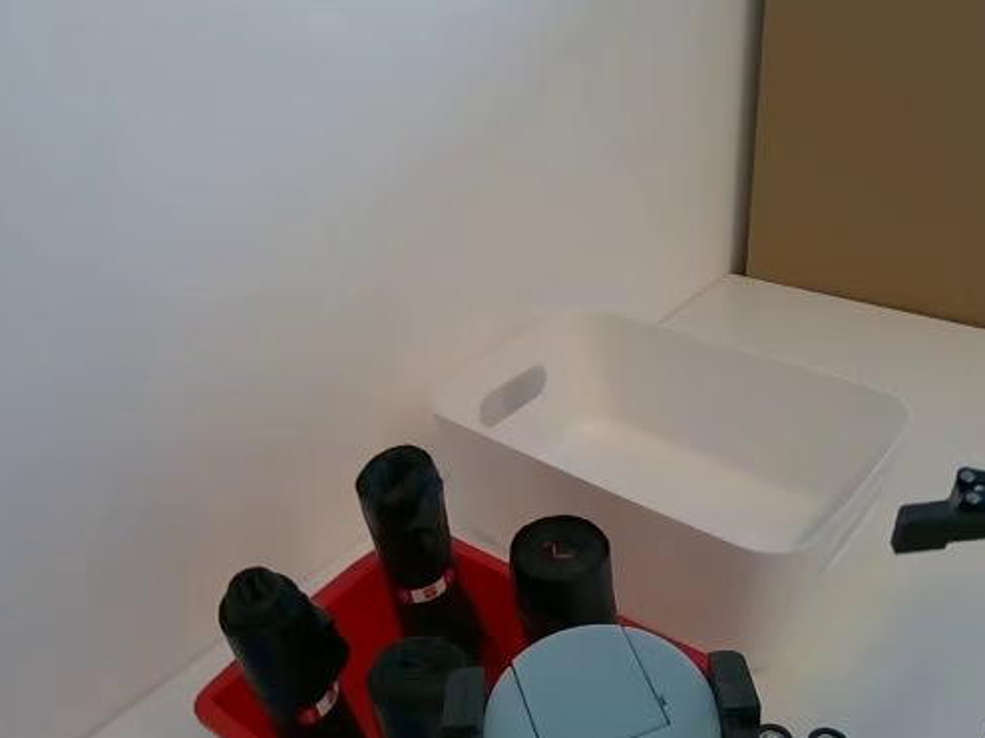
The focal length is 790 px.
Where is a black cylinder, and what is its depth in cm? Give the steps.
Pixel: (560, 553)
Opposite edges: (514, 583), (610, 566)
Apparent size = √((610 - 514)² + (583 - 566)²) = 97 px
Physical size ≈ 4.4 cm
Depth = focal length · physical size / apparent size = 790 · 4.4 / 97 = 35.8 cm
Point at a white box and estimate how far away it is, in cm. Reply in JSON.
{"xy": [725, 464], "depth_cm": 65.1}
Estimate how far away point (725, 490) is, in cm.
63.8
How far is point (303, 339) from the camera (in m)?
0.527
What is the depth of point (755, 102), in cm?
93.4
